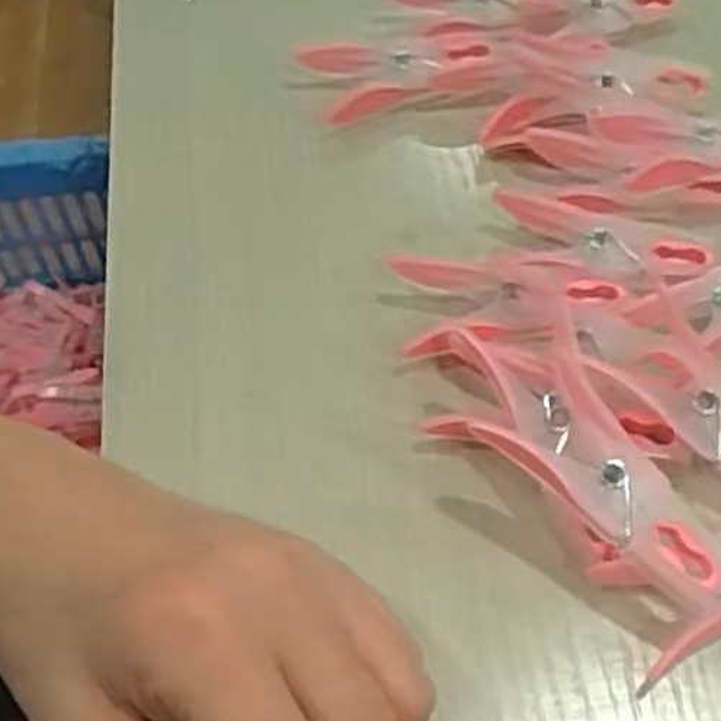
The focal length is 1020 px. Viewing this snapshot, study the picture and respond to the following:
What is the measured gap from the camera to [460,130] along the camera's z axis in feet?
1.274

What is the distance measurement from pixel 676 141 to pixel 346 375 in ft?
0.477

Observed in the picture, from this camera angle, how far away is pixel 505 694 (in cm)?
26.1

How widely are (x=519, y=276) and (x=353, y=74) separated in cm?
11.6

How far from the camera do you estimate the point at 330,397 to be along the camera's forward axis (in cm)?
32.1

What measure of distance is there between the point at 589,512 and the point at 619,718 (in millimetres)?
55

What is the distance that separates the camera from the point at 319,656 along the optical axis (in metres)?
0.216

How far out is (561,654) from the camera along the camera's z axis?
0.876 ft

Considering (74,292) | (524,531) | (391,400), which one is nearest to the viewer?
(524,531)

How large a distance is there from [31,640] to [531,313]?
179mm

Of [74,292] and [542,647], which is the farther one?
[74,292]

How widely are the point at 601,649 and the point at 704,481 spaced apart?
63 millimetres

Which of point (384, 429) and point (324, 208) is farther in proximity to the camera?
point (324, 208)

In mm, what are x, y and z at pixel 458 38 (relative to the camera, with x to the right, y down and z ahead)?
(39, -122, 403)

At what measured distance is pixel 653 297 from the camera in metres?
0.325

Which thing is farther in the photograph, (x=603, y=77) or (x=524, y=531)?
(x=603, y=77)

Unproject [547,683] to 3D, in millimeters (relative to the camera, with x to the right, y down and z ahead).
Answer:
(50, 87, 262)

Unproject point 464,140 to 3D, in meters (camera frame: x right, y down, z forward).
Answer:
(0.039, -0.081, 0.385)

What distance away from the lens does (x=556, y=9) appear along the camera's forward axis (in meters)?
0.415

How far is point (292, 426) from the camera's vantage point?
31.7 cm

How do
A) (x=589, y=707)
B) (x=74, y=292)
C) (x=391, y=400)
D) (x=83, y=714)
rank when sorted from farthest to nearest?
(x=74, y=292) → (x=391, y=400) → (x=589, y=707) → (x=83, y=714)

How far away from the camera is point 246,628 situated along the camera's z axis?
0.683 ft

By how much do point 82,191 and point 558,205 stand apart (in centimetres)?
59.8
